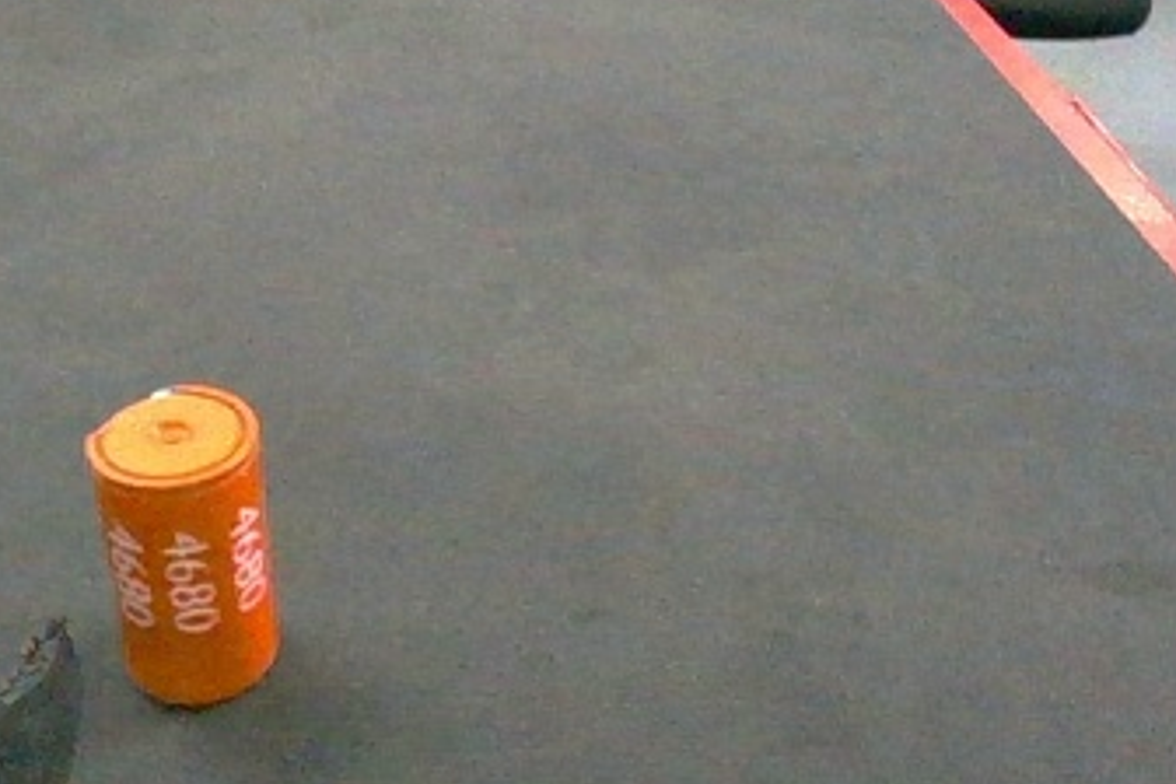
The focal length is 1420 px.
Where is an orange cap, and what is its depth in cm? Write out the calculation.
Pixel: (183, 544)
Edge pixels: (164, 391), (222, 700)
Size in pixels = √((222 − 164)² + (700 − 391)²) = 314 px
True size ≈ 8.9 cm
Depth = focal length × true size ÷ size in pixels = 1420 × 8.9 ÷ 314 = 40.2 cm
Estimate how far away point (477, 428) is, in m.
0.531
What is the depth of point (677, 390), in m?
0.559
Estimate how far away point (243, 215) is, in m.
0.694
